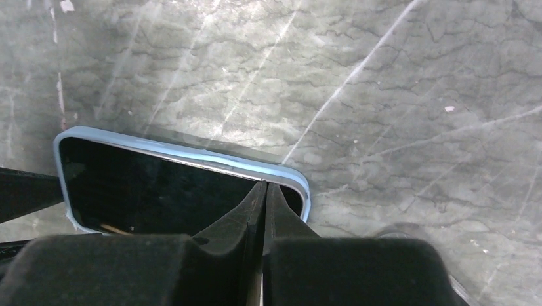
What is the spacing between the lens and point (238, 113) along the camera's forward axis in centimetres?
15.8

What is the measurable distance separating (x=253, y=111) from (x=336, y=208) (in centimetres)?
7.7

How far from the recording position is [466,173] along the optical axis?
0.152 m

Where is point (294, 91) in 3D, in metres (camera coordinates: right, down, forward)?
(0.012, -0.032, 0.148)

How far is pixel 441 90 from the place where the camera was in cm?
13.7

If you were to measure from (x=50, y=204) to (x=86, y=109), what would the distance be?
0.070 metres

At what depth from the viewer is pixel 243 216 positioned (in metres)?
0.096

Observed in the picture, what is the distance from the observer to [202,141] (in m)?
0.168

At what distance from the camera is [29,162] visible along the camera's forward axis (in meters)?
0.194

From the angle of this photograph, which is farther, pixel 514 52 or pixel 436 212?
pixel 436 212

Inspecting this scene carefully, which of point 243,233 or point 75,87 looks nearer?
point 243,233

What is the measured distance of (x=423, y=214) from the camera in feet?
0.543

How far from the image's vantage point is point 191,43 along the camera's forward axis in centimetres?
14.6

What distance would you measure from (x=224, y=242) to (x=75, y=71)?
14.9 centimetres

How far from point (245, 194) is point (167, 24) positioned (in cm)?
9.8

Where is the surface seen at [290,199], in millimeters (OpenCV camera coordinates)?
(11, 26, 161)

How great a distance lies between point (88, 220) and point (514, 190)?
0.258 metres

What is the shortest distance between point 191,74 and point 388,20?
10.2 centimetres

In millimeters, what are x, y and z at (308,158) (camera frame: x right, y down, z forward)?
(22, 3, 162)

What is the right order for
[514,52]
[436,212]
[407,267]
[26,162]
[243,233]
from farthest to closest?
[26,162] > [436,212] > [514,52] > [243,233] > [407,267]

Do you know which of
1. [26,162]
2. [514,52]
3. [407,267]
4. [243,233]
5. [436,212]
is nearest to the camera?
[407,267]

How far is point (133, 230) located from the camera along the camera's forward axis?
188 millimetres

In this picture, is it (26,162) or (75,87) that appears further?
(26,162)
